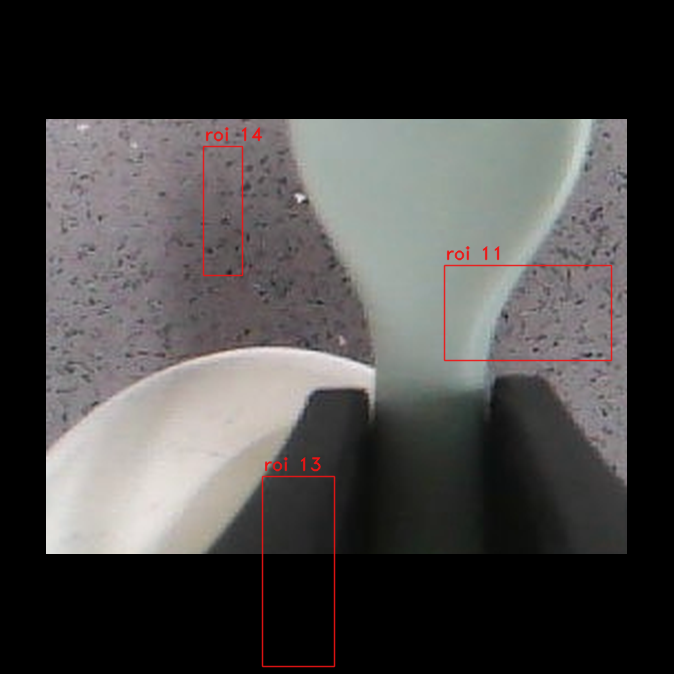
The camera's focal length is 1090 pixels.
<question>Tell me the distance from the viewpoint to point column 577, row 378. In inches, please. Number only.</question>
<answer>11.5</answer>
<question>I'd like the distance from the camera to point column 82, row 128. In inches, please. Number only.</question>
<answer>12.9</answer>
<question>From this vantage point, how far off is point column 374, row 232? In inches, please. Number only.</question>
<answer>5.3</answer>
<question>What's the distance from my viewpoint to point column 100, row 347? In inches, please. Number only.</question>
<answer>12.2</answer>
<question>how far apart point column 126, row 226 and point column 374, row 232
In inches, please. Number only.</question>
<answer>7.7</answer>
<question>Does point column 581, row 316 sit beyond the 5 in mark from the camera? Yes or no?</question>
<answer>Yes.</answer>
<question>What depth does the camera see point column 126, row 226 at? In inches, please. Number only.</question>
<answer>12.5</answer>
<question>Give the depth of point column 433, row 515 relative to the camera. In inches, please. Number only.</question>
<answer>4.6</answer>
